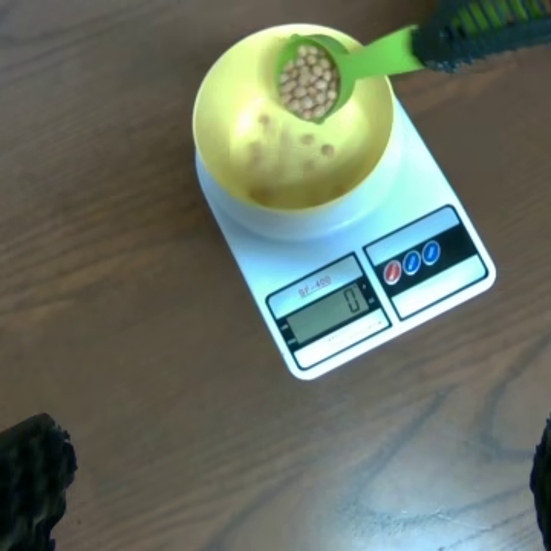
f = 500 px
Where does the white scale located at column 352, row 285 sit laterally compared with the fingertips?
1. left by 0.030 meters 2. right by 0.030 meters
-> 2
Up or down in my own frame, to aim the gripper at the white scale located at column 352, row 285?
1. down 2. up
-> 1
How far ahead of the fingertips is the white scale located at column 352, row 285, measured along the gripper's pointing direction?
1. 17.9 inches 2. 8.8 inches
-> 2
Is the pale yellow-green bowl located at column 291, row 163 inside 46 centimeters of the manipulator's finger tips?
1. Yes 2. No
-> 1
